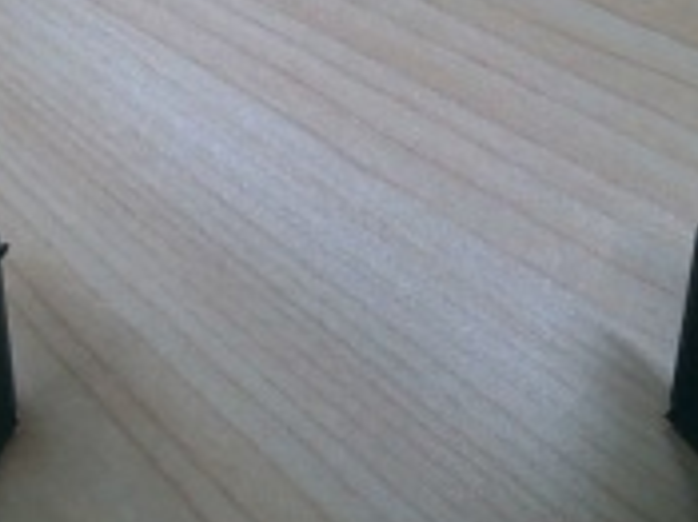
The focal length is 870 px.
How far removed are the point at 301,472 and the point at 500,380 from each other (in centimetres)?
2.6

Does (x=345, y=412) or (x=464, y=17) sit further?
(x=464, y=17)

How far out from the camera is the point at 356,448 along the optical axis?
10.1 cm

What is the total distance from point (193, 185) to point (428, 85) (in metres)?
0.04

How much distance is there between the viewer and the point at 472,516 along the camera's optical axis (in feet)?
0.33

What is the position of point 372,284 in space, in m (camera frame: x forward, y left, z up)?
(0.111, -0.003, -0.003)

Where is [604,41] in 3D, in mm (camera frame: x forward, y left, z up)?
(131, -38, 33)

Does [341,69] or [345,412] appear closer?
[345,412]

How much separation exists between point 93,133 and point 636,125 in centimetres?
7.6

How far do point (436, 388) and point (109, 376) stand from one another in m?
0.04

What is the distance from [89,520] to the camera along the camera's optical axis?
0.10 m

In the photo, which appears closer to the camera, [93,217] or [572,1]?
[93,217]

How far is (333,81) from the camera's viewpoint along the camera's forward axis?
124mm

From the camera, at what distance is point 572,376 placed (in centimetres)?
10.8

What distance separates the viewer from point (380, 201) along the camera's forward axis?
4.57 inches

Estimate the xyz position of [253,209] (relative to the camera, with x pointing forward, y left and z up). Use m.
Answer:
(0.114, 0.013, 0.007)

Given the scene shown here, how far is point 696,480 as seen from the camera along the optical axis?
0.339 feet

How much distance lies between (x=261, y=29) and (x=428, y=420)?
0.204ft

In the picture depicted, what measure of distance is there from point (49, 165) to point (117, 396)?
0.03 metres

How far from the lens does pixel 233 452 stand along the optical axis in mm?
100

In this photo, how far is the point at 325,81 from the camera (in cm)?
12.4
